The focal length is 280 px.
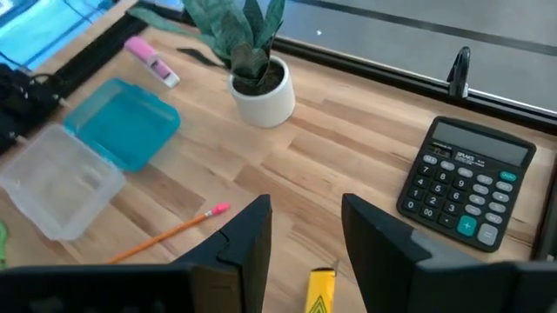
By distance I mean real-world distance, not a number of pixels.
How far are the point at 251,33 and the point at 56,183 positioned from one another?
438 mm

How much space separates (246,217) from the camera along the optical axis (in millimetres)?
83

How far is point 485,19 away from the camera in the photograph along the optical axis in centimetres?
186.3

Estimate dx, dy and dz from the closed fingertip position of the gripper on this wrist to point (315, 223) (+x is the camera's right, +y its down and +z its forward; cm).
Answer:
(3.3, 7.1, 27.1)

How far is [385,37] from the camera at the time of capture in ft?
6.539

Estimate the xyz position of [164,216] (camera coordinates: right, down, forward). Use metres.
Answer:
(-0.182, 0.089, 0.428)

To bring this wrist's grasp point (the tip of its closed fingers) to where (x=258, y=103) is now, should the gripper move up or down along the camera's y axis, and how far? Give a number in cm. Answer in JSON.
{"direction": "up", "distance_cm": 10.0}

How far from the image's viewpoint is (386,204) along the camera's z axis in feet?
1.231

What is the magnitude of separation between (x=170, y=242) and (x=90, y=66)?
0.492 metres

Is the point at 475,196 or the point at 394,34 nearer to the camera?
the point at 475,196

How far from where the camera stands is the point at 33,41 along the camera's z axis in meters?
2.459

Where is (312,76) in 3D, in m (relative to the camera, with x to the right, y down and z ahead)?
(0.052, -0.148, 0.514)

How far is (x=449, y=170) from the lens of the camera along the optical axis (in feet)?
1.211

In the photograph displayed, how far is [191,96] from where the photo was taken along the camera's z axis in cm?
54.7

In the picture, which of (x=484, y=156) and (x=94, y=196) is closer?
(x=484, y=156)

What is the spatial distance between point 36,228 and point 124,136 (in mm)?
200

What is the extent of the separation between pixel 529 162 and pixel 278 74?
36.0 cm

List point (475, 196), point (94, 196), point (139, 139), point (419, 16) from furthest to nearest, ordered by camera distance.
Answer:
point (419, 16) → point (139, 139) → point (94, 196) → point (475, 196)

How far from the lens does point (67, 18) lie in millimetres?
2569

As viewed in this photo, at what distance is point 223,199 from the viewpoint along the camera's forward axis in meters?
0.425

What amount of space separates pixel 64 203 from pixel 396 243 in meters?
0.573

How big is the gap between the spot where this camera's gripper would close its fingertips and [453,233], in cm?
30.7

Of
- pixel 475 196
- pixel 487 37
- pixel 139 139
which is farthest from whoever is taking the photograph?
pixel 487 37

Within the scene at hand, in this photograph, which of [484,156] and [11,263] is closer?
[484,156]

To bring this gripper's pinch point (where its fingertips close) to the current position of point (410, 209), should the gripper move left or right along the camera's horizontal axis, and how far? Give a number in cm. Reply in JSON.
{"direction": "right", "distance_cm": 15.2}

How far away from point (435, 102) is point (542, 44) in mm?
1901

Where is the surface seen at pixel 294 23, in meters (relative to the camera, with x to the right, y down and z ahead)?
(0.089, -1.077, 2.257)
